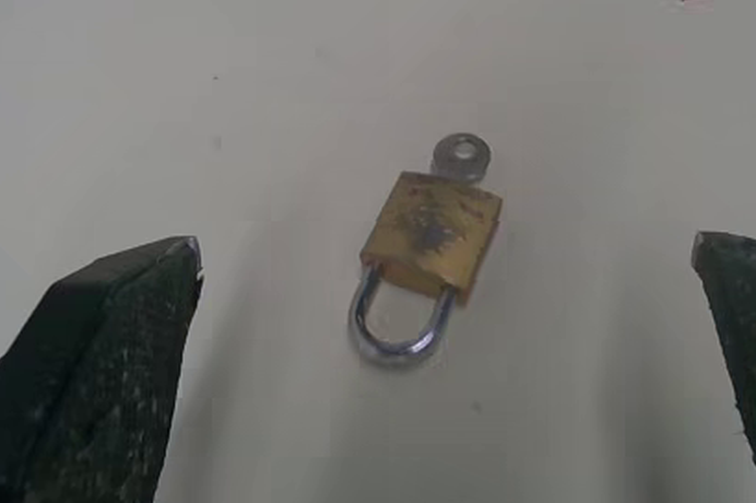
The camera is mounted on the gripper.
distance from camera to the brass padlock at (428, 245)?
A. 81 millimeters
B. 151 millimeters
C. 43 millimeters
B.
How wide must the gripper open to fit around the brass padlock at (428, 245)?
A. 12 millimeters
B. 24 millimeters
B.
